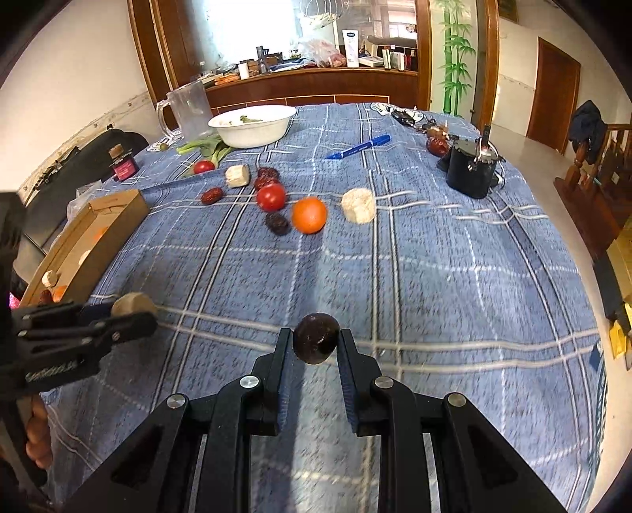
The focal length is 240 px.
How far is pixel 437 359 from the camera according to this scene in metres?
0.131

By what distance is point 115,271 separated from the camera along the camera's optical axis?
22.1 cm

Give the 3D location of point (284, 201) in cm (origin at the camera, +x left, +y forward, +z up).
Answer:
(2.8, 23.9, 7.2)

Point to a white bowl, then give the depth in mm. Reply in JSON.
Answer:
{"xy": [252, 125], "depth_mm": 307}

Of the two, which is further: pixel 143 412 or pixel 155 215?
pixel 155 215

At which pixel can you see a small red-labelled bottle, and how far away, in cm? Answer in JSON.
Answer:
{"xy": [123, 165], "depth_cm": 38.8}

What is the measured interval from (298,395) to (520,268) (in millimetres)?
213

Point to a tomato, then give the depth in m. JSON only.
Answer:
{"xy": [271, 197], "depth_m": 0.229}

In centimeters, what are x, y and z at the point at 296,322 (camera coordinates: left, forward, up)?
(1.0, 16.2, -3.4)

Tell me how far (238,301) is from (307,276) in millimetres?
56

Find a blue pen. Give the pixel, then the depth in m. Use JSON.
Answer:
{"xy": [358, 148], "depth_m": 0.312}

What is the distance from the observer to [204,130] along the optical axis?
0.408m

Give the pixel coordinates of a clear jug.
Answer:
(190, 110)

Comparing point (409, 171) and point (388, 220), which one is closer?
point (388, 220)

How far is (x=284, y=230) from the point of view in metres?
0.215

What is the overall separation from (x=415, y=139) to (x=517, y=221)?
0.226 metres

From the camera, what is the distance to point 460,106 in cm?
68.5

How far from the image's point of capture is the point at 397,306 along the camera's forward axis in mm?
160

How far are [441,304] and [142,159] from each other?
0.705 m

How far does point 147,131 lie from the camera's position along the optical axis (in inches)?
46.05

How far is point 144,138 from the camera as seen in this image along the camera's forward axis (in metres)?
1.063

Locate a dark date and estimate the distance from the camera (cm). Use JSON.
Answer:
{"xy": [277, 223], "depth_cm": 21.3}

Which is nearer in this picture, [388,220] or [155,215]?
[388,220]
